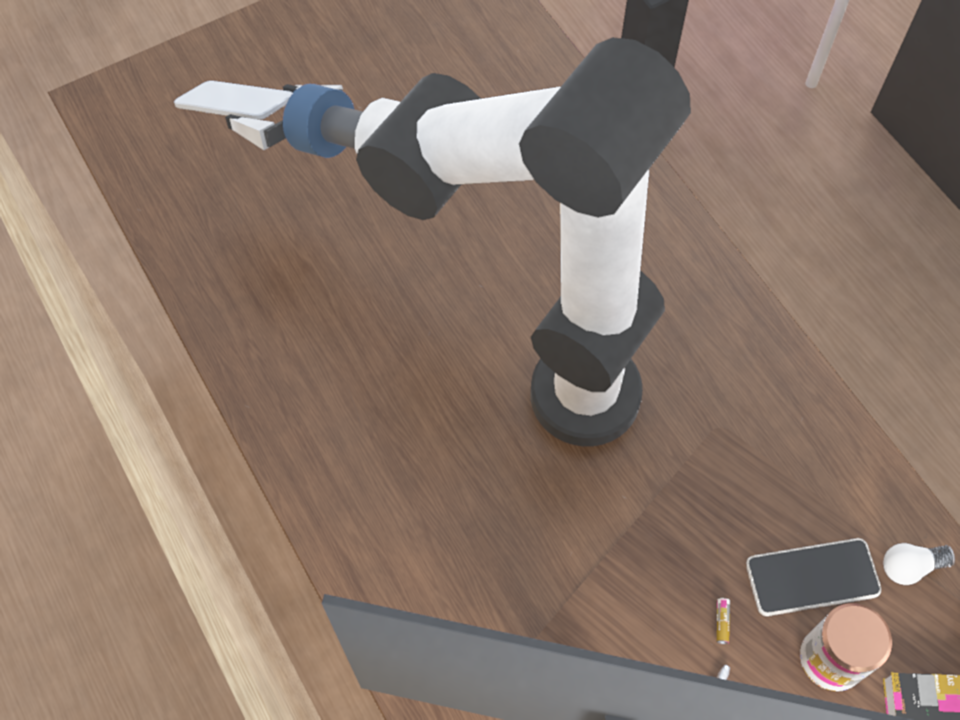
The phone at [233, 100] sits 5 feet from the camera.
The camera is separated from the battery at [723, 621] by 5 feet.
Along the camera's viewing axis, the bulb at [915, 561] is 5 feet out.
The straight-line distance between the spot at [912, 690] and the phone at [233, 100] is 3 feet.
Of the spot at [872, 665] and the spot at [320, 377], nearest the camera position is the spot at [872, 665].
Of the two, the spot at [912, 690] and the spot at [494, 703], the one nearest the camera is the spot at [494, 703].
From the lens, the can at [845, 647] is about 4 feet away.
